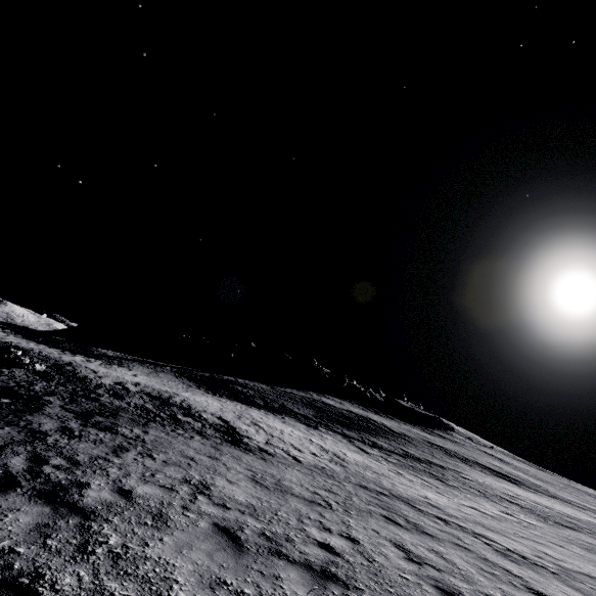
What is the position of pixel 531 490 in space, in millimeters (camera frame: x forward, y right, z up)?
(34144, 24658, -20497)

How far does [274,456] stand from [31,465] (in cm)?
993

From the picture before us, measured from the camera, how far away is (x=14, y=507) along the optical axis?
5240 mm

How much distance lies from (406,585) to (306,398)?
4481 centimetres

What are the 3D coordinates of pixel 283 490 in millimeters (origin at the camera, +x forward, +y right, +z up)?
(9676, -401, -5684)

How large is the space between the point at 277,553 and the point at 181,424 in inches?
493

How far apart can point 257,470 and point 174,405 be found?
1237 cm

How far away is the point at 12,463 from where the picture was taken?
7021mm

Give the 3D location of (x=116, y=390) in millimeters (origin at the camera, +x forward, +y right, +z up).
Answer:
(21458, -11656, -6038)

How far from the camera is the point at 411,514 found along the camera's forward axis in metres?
11.0

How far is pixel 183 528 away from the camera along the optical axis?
5.71 meters

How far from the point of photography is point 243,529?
626 cm

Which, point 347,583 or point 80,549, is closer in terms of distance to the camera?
point 80,549

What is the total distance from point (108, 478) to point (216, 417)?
14.8 meters

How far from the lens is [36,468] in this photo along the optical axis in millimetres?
7001

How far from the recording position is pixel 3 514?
16.3 feet

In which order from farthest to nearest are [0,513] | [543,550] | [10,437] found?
[543,550] → [10,437] → [0,513]

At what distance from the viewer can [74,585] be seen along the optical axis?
377 centimetres

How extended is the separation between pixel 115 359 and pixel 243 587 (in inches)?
1630

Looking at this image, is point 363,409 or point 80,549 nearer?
point 80,549

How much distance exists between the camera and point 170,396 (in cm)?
2424

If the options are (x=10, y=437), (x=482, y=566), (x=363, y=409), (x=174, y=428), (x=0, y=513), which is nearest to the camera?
(x=0, y=513)

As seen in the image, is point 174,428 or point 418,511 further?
point 174,428
